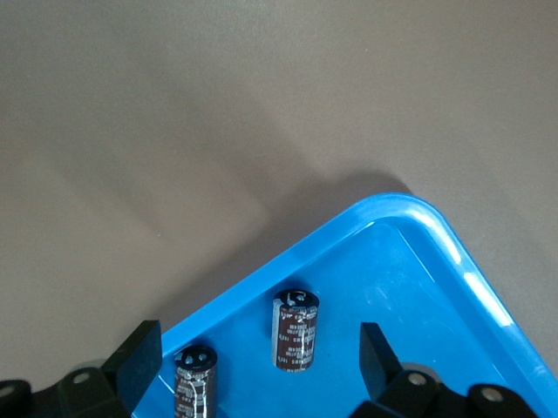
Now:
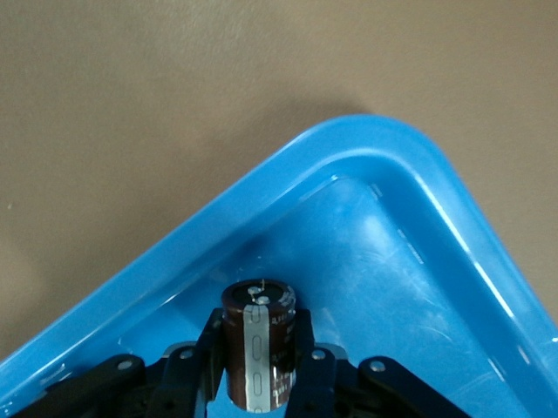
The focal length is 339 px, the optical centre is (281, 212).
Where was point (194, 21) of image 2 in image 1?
[283, 120]
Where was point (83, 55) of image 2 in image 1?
[210, 140]
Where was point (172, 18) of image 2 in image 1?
[268, 118]
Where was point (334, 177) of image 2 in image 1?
[373, 221]
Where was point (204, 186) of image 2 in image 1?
[285, 224]
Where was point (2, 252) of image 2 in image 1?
[151, 263]
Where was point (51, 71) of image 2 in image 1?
[189, 151]
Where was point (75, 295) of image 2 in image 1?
[196, 292]
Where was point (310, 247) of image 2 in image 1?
[355, 265]
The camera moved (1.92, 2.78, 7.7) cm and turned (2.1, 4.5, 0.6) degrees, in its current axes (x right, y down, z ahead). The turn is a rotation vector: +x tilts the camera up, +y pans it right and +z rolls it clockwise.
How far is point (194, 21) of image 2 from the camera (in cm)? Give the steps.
In image 1: (283, 120)
Lens distortion: small
Without the rotation = (283, 120) rotated by (-2.1, -4.5, -0.6) degrees = (256, 133)
Parallax in y = 133 - 21 = 112 px
Pixels from centre = 133 - 212 = -79 px
Depth = (focal length * move down - pixels from centre * move ahead) / parallax = (339 * 2.78 - (-79) * 7.7) / 112 = (942.42 - (-608.3)) / 112 = 1550.72 / 112 = 13.8 cm
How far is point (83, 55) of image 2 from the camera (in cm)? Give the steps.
In image 1: (210, 140)
Lens distortion: small
Without the rotation = (210, 140) rotated by (-2.1, -4.5, -0.6) degrees = (182, 152)
Parallax in x = 182 - 83 = 99 px
Pixels from centre = 182 - 281 = -99 px
Depth = (focal length * move right - pixels from centre * move ahead) / parallax = (339 * 1.92 - (-99) * 7.7) / 99 = (650.88 - (-762.3)) / 99 = 1413.18 / 99 = 14.3 cm
